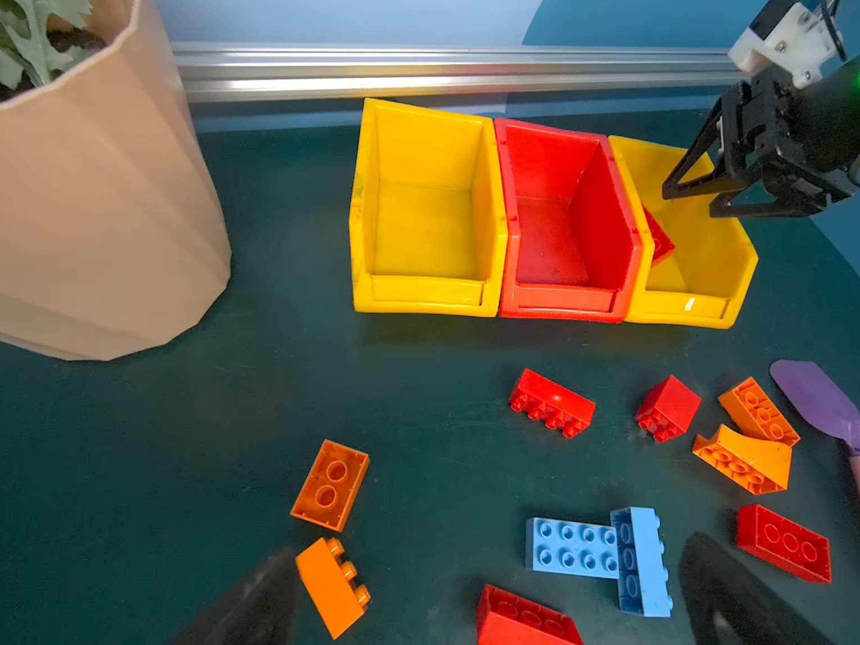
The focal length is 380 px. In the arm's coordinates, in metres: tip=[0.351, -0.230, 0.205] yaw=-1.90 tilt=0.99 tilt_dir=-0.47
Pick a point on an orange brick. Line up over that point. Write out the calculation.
Orange brick: pixel (334, 480)
Spot straight below the gripper: (418, 569)
Error right in the image: about -0.061 m
Error up in the image: about 0.050 m
Image right, in the arm's axes = (cos(yaw), sin(yaw)) = (cos(-1.90), sin(-1.90)) = (-0.323, -0.946)
Image up, in the arm's axes = (-sin(yaw), cos(yaw)) = (0.946, -0.323)
Move = error right * image right + error up * image up = -0.061 * (-0.323, -0.946) + 0.050 * (0.946, -0.323) = (0.067, 0.042) m
Target = tip + move = (0.351, -0.230) + (0.067, 0.042) = (0.418, -0.188) m
Length of the move = sqrt(0.067^2 + 0.042^2) = 0.079 m
Already lined up (within 0.02 m)? 0.079 >= 0.02, so no
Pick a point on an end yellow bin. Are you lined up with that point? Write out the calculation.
End yellow bin: pixel (428, 232)
Spot straight below the gripper: (418, 569)
Error right in the image: about -0.011 m, ignoring height (the point only appears right of the landing spot because of the viewpoint)
Error up in the image: about 0.275 m
Image right, in the arm's axes = (cos(yaw), sin(yaw)) = (cos(-1.90), sin(-1.90)) = (-0.323, -0.946)
Image up, in the arm's axes = (-sin(yaw), cos(yaw)) = (0.946, -0.323)
Move = error right * image right + error up * image up = -0.011 * (-0.323, -0.946) + 0.275 * (0.946, -0.323) = (0.264, -0.078) m
Target = tip + move = (0.351, -0.230) + (0.264, -0.078) = (0.615, -0.308) m
Length of the move = sqrt(0.264^2 + (-0.078)^2) = 0.275 m
Lined up (within 0.02 m)? 0.275 >= 0.02, so no
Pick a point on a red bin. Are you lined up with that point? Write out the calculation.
Red bin: pixel (574, 250)
Spot straight below the gripper: (418, 569)
Error right in the image: about 0.148 m
Error up in the image: about 0.279 m
Image right, in the arm's axes = (cos(yaw), sin(yaw)) = (cos(-1.90), sin(-1.90)) = (-0.323, -0.946)
Image up, in the arm's axes = (-sin(yaw), cos(yaw)) = (0.946, -0.323)
Move = error right * image right + error up * image up = 0.148 * (-0.323, -0.946) + 0.279 * (0.946, -0.323) = (0.216, -0.230) m
Target = tip + move = (0.351, -0.230) + (0.216, -0.230) = (0.567, -0.460) m
Length of the move = sqrt(0.216^2 + (-0.230)^2) = 0.316 m
Lined up (within 0.02 m)? 0.316 >= 0.02, so no
